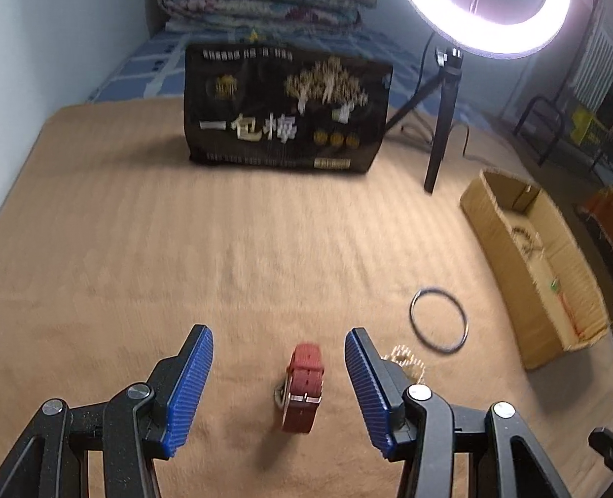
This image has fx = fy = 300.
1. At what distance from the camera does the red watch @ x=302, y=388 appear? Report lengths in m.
0.168 m
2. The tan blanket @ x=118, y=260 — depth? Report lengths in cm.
24.6 cm
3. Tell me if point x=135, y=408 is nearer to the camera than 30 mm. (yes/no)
no
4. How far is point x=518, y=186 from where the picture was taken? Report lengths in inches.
15.0 in
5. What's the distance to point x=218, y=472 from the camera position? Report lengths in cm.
16.5 cm
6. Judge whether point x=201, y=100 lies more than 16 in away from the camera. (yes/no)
no
